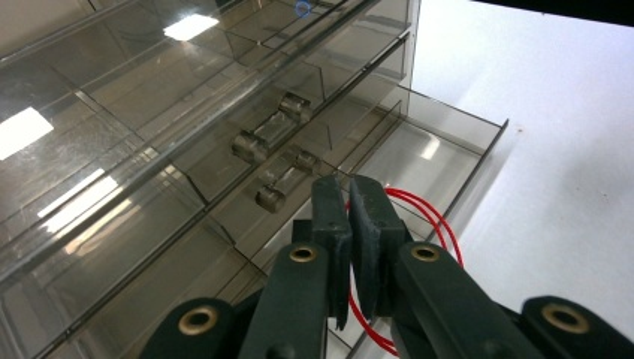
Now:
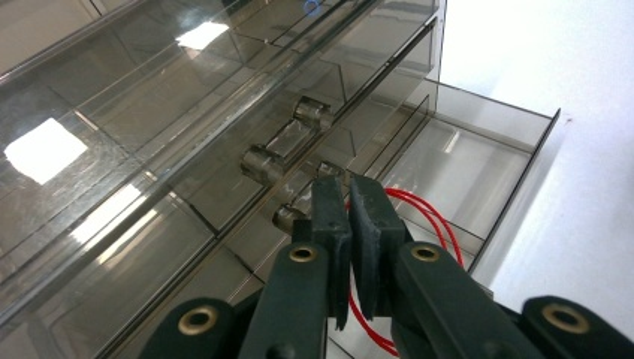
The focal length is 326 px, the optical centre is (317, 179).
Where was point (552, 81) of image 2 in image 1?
[509, 95]
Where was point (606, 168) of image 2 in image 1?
[545, 173]
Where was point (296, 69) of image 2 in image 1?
[284, 68]
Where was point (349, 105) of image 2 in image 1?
[327, 103]
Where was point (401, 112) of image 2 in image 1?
[375, 114]
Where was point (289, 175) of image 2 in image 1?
[271, 160]
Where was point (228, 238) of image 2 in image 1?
[214, 210]
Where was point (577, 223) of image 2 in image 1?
[517, 218]
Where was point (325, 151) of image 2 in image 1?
[304, 142]
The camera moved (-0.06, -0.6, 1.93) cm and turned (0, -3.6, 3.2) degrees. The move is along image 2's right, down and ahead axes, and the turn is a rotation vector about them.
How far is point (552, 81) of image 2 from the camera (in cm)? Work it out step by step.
Match in image 1: (509, 95)
Lens distortion: small
Corrected for the turn = (509, 95) rotated by (0, 3.6, -3.2) degrees = (532, 80)
Disparity in x = 532 − 552 = -20 px
Pixels from centre = 532 − 317 = 215 px
Depth = (focal length × move right − pixels from centre × move ahead) / disparity = (326 × (-0.06) − 215 × 1.93) / (-20) = (-19.56 − 414.95) / (-20) = -434.51 / (-20) = 21.7 cm
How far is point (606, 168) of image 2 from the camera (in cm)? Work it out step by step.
Match in image 1: (545, 173)
Lens distortion: small
Corrected for the turn = (545, 173) rotated by (0, 3.6, -3.2) degrees = (576, 159)
Disparity in x = 576 − 606 = -30 px
Pixels from centre = 576 − 317 = 259 px
Depth = (focal length × move right − pixels from centre × move ahead) / disparity = (326 × (-0.06) − 259 × 1.93) / (-30) = (-19.56 − 499.87) / (-30) = -519.43 / (-30) = 17.3 cm
